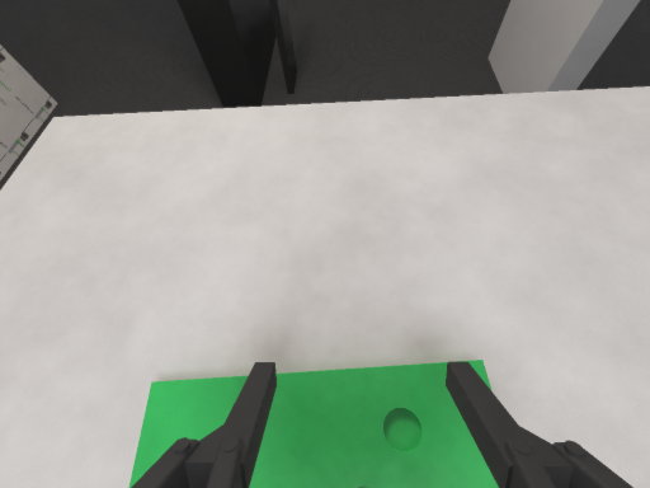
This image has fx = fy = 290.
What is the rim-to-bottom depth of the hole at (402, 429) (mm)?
5
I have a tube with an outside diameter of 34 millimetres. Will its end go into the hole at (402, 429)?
no
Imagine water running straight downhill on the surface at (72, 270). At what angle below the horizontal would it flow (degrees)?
0
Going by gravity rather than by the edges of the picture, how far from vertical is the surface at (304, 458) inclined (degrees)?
90
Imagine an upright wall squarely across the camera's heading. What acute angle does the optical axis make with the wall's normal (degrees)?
61
